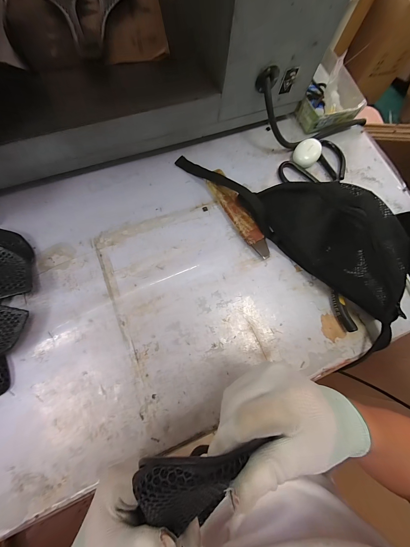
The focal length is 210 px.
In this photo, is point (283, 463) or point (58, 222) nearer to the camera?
point (283, 463)

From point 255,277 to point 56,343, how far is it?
0.32 metres

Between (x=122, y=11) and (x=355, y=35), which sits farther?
(x=355, y=35)

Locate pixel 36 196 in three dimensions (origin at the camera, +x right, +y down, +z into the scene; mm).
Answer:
(-293, -133, 374)

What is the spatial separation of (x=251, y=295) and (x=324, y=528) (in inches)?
12.81

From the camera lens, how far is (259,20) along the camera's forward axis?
277 millimetres

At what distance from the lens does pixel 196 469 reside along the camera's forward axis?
5.59 inches

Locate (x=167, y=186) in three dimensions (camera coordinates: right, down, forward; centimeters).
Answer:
(-6.8, -16.0, 39.6)

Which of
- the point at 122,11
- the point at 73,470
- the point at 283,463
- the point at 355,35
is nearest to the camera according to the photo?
the point at 283,463

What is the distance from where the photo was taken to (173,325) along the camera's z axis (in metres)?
0.33

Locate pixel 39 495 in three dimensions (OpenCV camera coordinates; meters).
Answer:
(-0.205, 0.276, 0.267)

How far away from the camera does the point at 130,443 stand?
28.7 cm

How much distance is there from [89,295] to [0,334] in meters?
0.11

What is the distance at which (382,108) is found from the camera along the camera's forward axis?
60.21 inches

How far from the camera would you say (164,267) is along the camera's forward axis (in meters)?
0.35

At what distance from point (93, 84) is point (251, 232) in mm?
342

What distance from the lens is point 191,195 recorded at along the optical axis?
1.296 feet

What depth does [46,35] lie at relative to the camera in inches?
13.65

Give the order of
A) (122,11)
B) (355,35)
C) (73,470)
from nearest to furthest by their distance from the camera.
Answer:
(73,470) → (122,11) → (355,35)

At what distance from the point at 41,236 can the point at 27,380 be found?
0.713 feet

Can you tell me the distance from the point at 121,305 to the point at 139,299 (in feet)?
0.10

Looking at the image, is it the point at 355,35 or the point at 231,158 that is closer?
the point at 231,158

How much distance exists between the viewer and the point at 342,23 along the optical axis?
1.455ft
